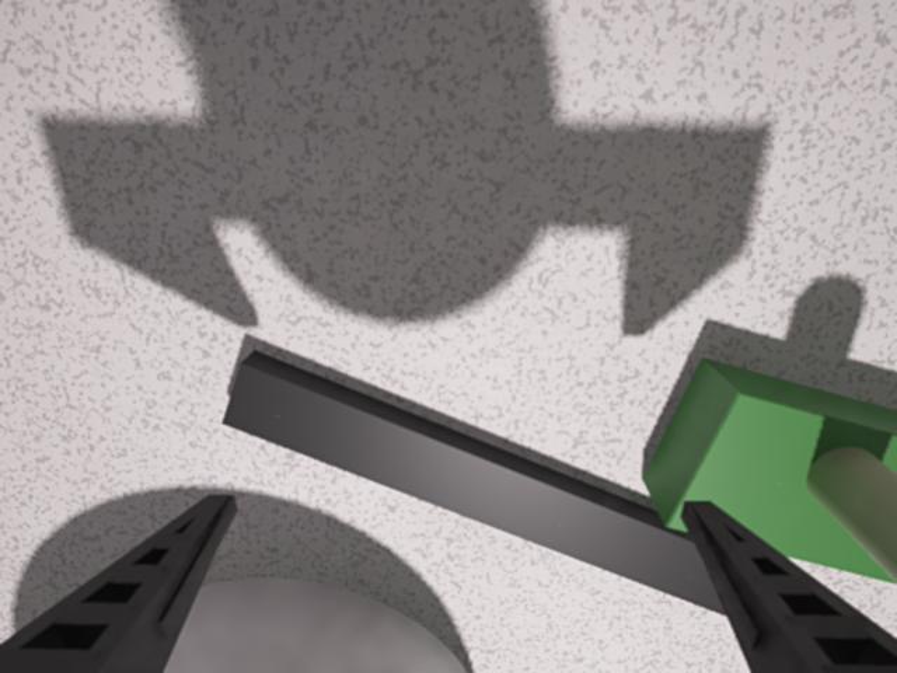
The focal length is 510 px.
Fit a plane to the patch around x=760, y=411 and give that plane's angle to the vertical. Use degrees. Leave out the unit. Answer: 90
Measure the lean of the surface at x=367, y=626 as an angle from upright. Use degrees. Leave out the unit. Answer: 5
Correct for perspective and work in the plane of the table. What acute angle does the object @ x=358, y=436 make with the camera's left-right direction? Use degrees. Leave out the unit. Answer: 24
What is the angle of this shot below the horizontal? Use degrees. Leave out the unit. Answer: 69
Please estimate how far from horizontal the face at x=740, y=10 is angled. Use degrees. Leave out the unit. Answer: 0
